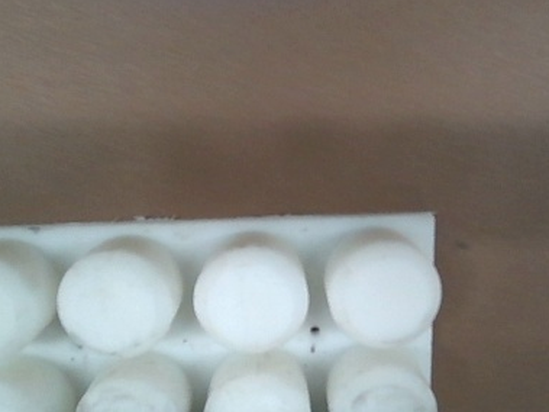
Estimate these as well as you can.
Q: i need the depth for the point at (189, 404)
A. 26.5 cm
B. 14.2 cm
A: B
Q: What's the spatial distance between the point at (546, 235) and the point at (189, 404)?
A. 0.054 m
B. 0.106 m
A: B
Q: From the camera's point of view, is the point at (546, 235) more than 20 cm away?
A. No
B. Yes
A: A
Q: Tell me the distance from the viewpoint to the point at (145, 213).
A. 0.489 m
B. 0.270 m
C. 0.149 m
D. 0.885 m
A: C
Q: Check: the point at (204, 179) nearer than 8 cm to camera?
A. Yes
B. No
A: B
